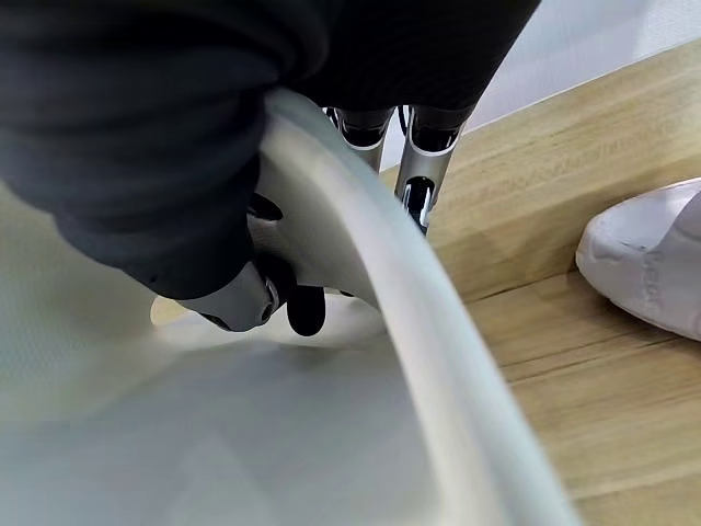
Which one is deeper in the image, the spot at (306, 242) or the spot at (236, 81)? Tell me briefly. the spot at (306, 242)
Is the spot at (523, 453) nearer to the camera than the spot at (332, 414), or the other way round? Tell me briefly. Should be the spot at (523, 453).
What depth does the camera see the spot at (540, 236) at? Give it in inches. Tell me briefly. 9.2 inches.
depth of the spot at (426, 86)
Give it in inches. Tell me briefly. 2.8 inches from the camera.
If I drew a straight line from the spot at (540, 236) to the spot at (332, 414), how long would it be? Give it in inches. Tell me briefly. About 7.5 inches apart.
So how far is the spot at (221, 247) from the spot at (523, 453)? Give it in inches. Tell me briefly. Roughly 2.6 inches in a straight line.
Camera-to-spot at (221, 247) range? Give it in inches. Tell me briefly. Roughly 2.9 inches from the viewpoint.
